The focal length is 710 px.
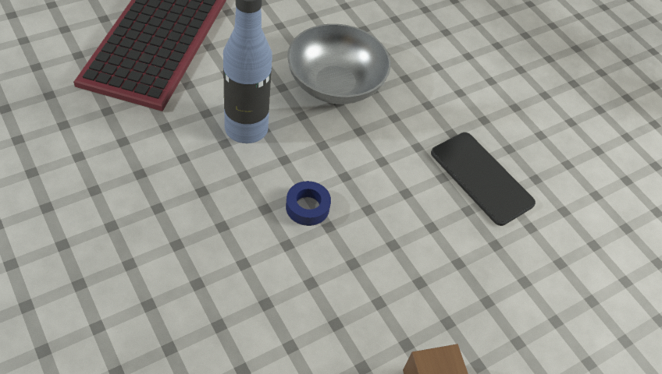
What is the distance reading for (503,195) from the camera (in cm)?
95.1

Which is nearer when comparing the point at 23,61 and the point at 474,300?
the point at 474,300

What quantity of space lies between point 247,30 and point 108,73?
27.6cm

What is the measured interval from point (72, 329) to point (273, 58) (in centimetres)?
49.4

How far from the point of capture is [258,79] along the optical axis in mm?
873

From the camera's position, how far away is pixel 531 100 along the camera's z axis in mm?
1074

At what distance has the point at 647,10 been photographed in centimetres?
123.7

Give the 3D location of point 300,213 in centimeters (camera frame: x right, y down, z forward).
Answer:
(-3.7, 3.3, 88.6)

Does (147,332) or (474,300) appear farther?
(474,300)

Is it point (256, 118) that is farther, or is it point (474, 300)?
point (256, 118)

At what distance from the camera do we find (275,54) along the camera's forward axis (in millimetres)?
1074

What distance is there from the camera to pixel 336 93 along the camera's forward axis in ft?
3.395

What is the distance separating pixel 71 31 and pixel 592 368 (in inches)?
33.51

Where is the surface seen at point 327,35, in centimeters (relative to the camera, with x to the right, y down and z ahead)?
(-0.5, -22.7, 106.5)

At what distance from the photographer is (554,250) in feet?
3.010

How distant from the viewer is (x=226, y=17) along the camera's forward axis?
1.111 metres

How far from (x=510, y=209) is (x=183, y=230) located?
42.4 cm
